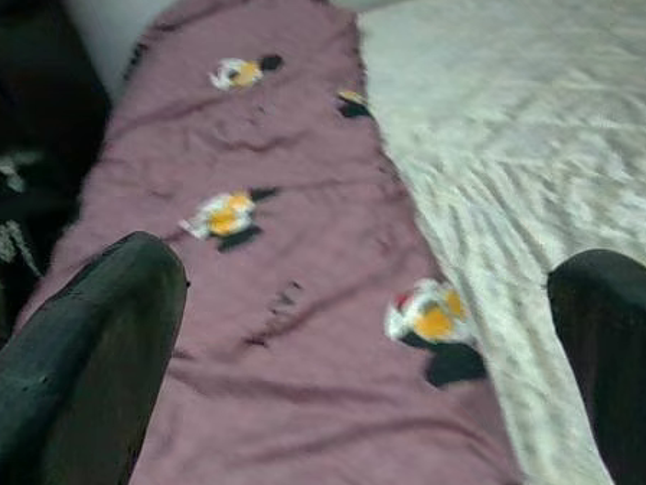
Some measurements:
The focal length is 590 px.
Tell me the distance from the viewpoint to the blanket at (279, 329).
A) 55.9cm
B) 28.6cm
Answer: A
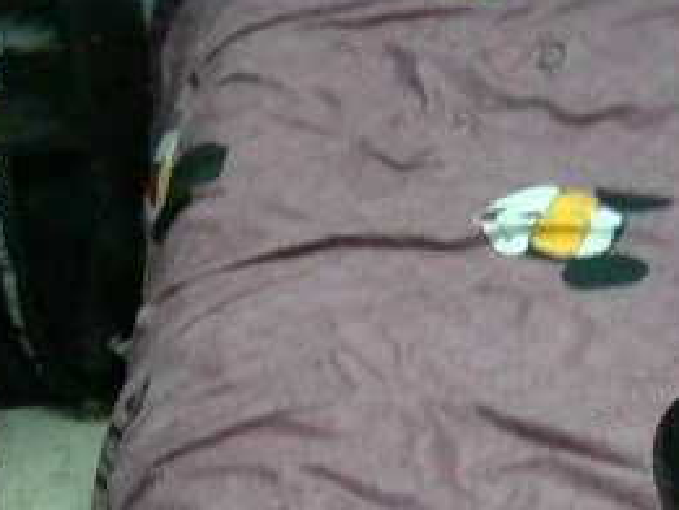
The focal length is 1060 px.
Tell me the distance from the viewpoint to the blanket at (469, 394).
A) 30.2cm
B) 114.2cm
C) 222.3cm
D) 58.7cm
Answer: D
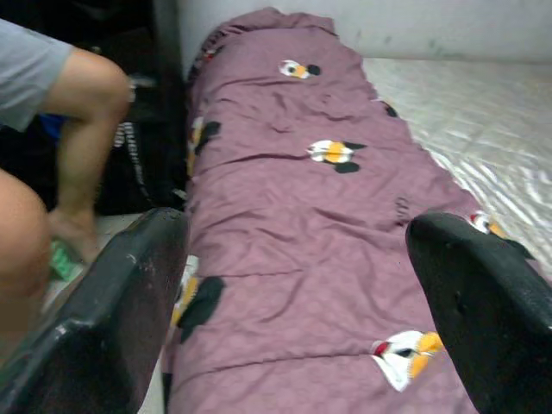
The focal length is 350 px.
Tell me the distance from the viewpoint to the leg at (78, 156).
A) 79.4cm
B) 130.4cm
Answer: A
